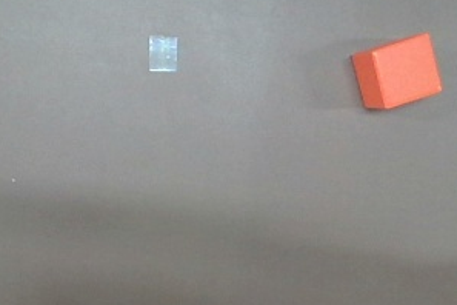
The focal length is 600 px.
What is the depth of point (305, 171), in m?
0.54
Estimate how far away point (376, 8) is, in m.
0.52
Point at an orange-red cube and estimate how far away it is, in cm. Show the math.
Position in the image: (396, 71)
Edges: (360, 84), (436, 61)
Apparent size = √((436 - 360)² + (84 - 61)²) = 79 px
Actual size ≈ 6.2 cm
Distance = focal length × actual size / apparent size = 600 × 6.2 / 79 = 47.1 cm
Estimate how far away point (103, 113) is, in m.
0.52
